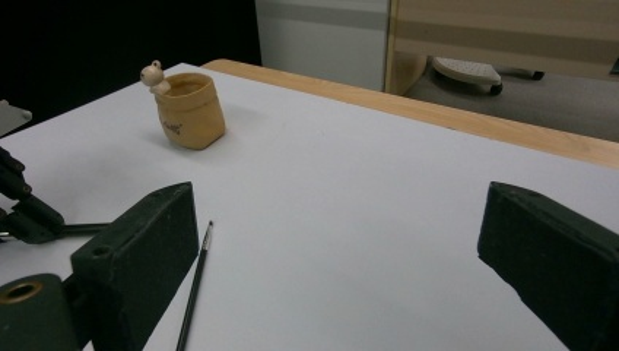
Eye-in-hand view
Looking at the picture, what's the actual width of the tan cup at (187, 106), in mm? 76 millimetres
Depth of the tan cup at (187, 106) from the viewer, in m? 0.375 metres
